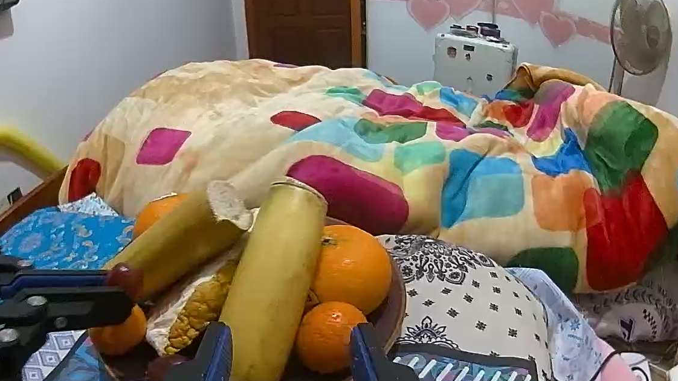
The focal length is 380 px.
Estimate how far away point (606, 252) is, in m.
0.35
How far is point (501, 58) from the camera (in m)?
1.24
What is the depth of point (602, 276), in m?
0.35
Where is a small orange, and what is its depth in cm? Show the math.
Location: (326, 336)
Edge pixels: (314, 371), (340, 301)
Size in the image = √((340 − 314)² + (371 − 301)²) = 75 px
Physical size ≈ 3.5 cm
Distance = focal length × physical size ÷ size in the image = 380 × 3.5 ÷ 75 = 17.7 cm
